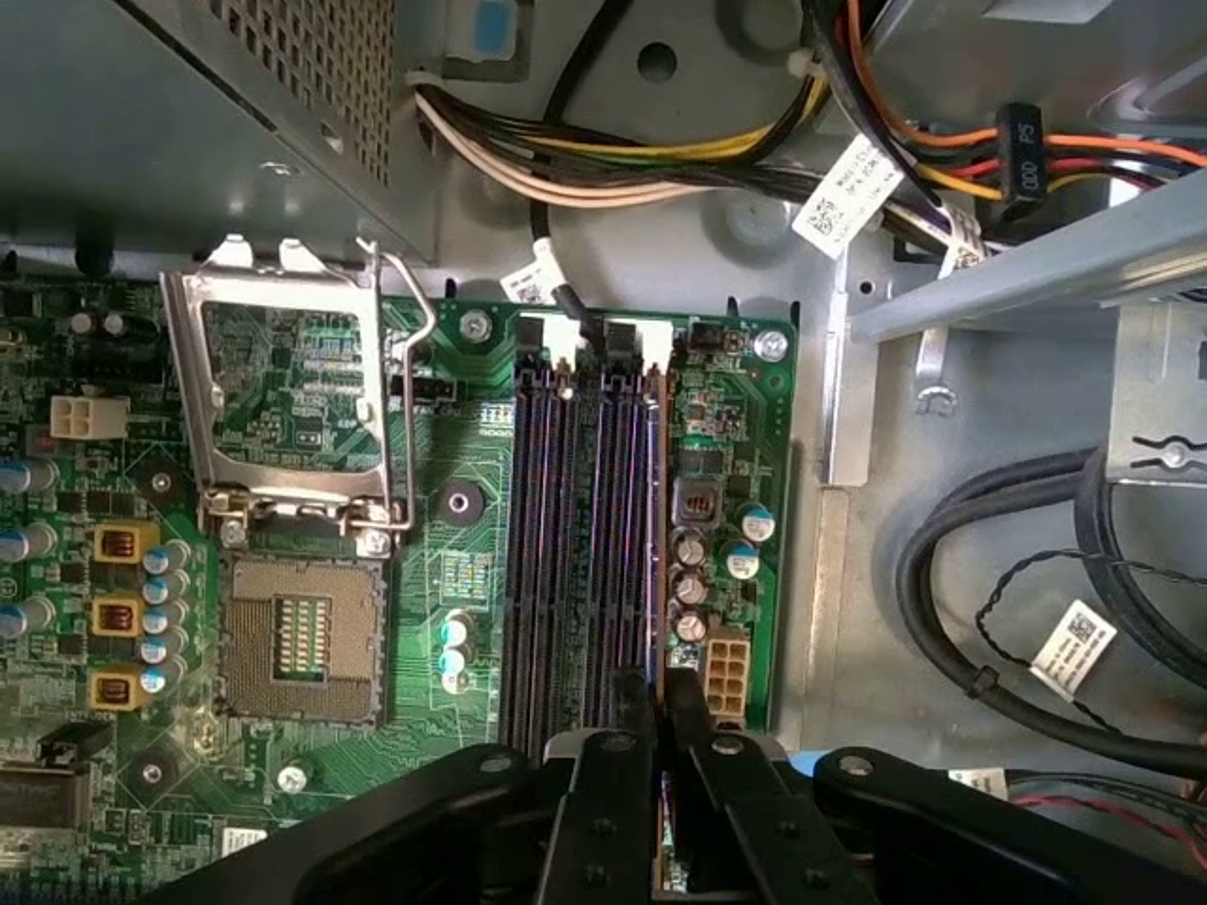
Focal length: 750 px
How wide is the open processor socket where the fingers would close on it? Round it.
4 cm
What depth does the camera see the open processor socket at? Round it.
19 cm
